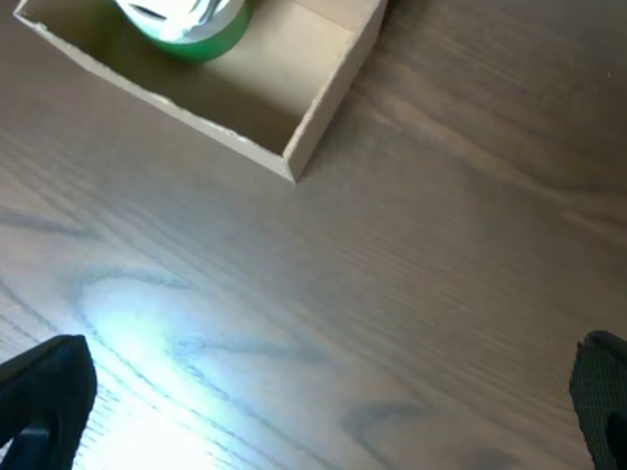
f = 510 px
Prompt: Suppose the gripper extends 40 centimetres forward. Do the fingertips end up short of the point level with the box at pixel x=259, y=97?
(A) Yes (B) No
Response: B

Prompt: Left or right: which lateral move takes the gripper toward the box at pixel x=259, y=97?
(A) right (B) left
Response: B

